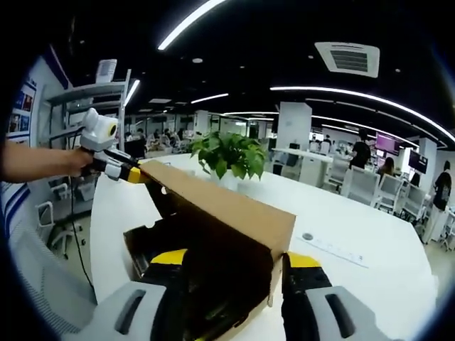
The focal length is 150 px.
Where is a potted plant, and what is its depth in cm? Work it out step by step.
Location: (232, 155)
Edges: (191, 148), (263, 171)
Size in the image = sqrt((263 - 191)^2 + (171 - 148)^2) = 76 px
Real size: about 34.4 cm
Distance = focal length * real size / size in the image = 150 * 34.4 / 76 = 67.9 cm
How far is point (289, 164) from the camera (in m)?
4.494
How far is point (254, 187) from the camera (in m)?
0.854
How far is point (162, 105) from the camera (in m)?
5.300
